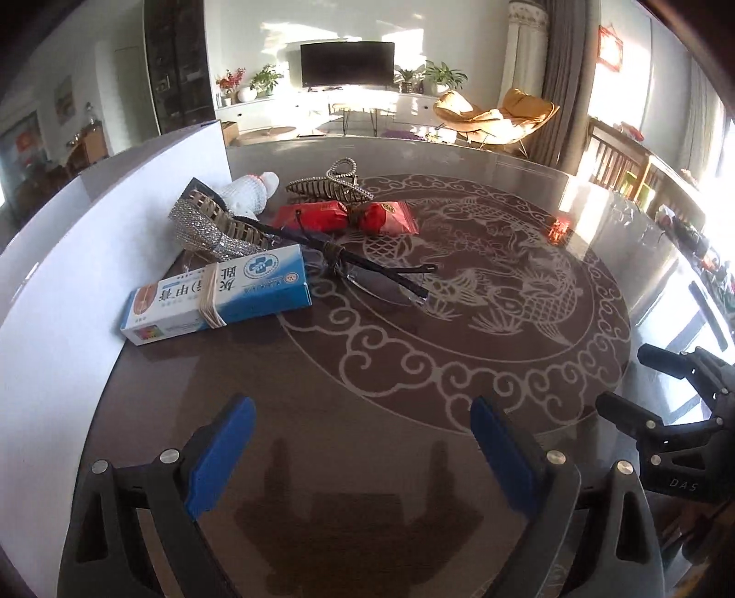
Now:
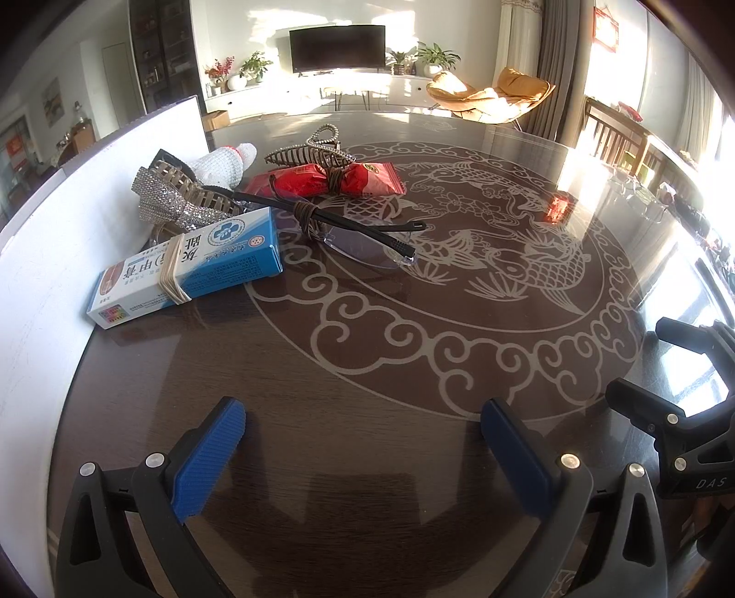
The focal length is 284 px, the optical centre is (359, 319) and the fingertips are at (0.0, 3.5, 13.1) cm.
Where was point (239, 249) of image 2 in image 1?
[275, 284]
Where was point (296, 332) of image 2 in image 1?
[324, 359]
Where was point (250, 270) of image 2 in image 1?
[283, 302]
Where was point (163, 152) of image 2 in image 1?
[196, 181]
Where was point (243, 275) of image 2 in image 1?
[276, 307]
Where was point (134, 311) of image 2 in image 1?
[170, 331]
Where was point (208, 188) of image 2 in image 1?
[239, 219]
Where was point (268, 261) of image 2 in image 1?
[300, 295]
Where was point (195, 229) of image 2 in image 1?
[229, 259]
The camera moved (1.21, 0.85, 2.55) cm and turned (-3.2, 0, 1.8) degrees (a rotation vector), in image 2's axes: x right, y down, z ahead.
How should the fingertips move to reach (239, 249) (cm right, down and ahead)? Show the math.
Match in image 1: (275, 284)
Lens distortion: too large to triangulate
Depth: about 13.6 cm
Right of the camera: about -6.3 cm
Down from the camera: about -3.6 cm
From the fingertips = (right, down, depth) - fingertips = (-6.3, -3.6, 13.6) - (0.0, 3.5, 13.1) = (-6.3, -7.1, 0.5) cm
Between the fingers? no
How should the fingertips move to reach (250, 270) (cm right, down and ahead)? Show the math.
Match in image 1: (283, 302)
Lens distortion: too large to triangulate
Depth: about 14.5 cm
Right of the camera: about -6.0 cm
Down from the camera: about -2.7 cm
From the fingertips = (right, down, depth) - fingertips = (-6.0, -2.7, 14.5) - (0.0, 3.5, 13.1) = (-6.0, -6.2, 1.4) cm
Between the fingers? no
